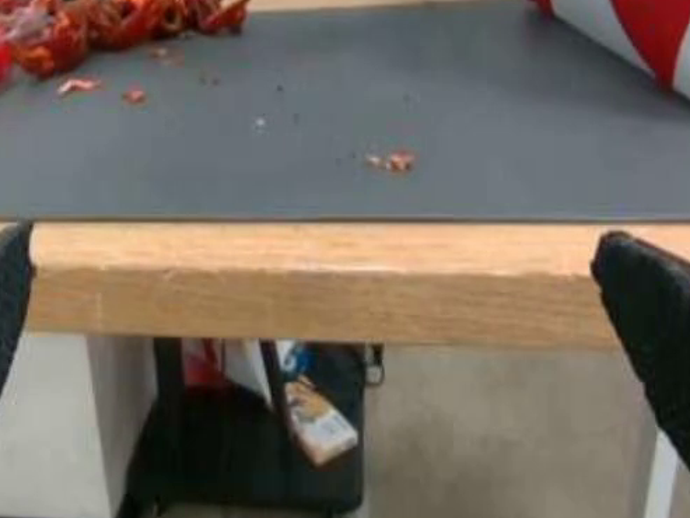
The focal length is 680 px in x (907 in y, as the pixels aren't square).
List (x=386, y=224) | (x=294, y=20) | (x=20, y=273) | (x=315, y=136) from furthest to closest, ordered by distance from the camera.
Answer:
(x=294, y=20) > (x=315, y=136) > (x=386, y=224) > (x=20, y=273)

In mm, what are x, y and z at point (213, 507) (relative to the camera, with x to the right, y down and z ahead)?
(-248, 347, 1260)

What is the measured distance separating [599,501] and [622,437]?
172mm

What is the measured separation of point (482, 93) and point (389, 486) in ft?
3.330

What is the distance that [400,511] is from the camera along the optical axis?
1268mm

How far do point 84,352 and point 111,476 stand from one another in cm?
19.9

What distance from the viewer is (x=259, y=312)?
237 millimetres

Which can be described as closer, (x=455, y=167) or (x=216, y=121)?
(x=455, y=167)

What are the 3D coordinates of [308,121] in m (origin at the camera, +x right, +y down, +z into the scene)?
(-0.020, -0.054, 0.356)

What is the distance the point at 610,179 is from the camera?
0.918 ft

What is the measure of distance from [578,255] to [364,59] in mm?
254

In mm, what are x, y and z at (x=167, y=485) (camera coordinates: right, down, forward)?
(-323, 306, 1209)

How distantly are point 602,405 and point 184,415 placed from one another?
86.7cm

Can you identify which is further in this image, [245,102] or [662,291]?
[245,102]

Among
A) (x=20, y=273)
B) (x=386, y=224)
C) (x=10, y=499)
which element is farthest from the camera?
(x=10, y=499)

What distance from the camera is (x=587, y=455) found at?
4.551 ft

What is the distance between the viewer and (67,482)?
113.4cm

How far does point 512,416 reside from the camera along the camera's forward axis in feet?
4.832

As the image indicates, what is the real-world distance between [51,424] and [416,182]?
39.21 inches

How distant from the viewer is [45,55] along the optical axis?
1.468 ft

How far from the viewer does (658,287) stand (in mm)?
112

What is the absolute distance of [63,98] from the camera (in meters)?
0.410

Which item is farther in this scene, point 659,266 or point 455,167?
point 455,167
